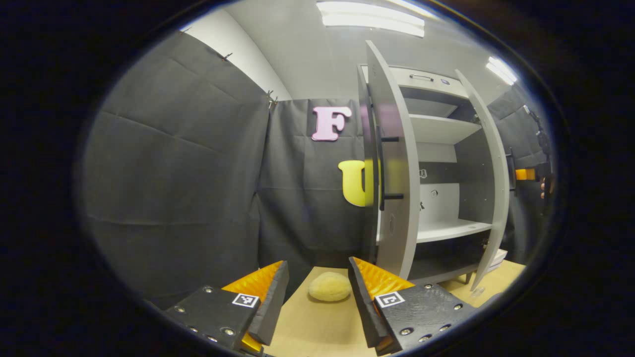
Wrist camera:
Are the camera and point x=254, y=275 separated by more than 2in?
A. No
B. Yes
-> B. Yes
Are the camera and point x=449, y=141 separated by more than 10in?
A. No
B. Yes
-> B. Yes
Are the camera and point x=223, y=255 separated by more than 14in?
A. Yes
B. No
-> A. Yes
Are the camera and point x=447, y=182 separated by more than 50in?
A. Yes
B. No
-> B. No
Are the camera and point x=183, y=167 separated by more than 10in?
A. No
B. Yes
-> B. Yes
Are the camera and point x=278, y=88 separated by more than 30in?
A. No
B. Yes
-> B. Yes
